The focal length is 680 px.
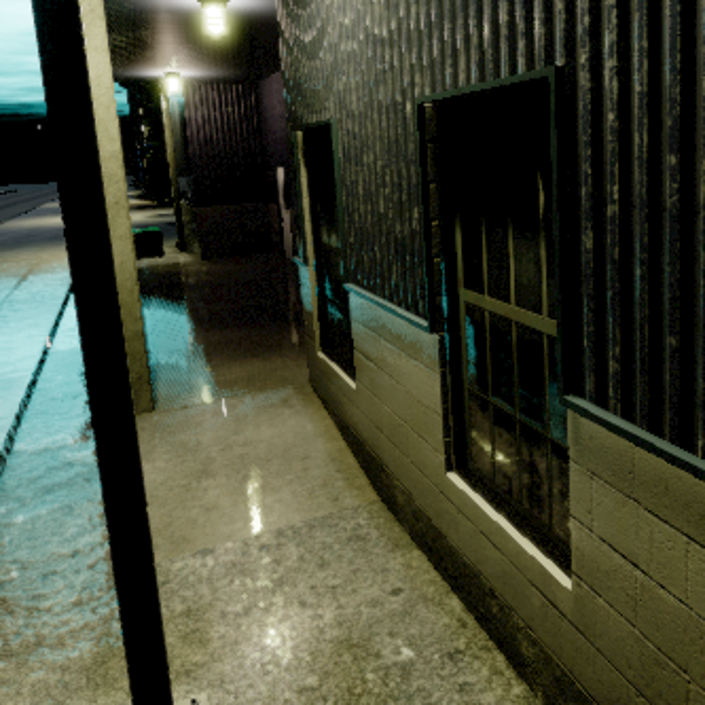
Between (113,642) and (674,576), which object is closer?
(674,576)

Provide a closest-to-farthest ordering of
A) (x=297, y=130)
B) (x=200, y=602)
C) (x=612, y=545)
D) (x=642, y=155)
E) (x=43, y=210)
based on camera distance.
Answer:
(x=642, y=155), (x=612, y=545), (x=200, y=602), (x=297, y=130), (x=43, y=210)

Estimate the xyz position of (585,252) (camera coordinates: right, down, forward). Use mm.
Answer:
(1013, -432, 2783)

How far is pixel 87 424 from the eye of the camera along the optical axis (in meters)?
9.20

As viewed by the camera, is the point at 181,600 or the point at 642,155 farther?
the point at 181,600

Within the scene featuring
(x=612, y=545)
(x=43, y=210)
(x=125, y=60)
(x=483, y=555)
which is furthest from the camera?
(x=43, y=210)

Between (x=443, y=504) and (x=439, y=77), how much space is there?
2916mm

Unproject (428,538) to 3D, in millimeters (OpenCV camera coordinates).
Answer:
(622, 1383, 5352)

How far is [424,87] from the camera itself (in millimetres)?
4061

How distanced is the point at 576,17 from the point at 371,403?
4186 mm

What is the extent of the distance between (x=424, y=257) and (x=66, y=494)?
4.73 meters

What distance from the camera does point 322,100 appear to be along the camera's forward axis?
6234 mm

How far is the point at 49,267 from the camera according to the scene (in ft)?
73.3

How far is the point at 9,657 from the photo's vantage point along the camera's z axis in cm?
514

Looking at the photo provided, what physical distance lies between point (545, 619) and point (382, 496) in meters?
2.74

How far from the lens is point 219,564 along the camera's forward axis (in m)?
5.81

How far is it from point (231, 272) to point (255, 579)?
12.9m

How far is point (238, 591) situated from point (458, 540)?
1.71m

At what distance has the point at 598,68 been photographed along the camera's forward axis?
247cm

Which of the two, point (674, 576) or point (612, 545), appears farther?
point (612, 545)

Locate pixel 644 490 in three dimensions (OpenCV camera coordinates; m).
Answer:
(1.20, 0.56, 2.70)

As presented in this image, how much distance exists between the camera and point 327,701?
14.0 ft

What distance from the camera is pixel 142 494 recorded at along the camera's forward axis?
3.64 metres
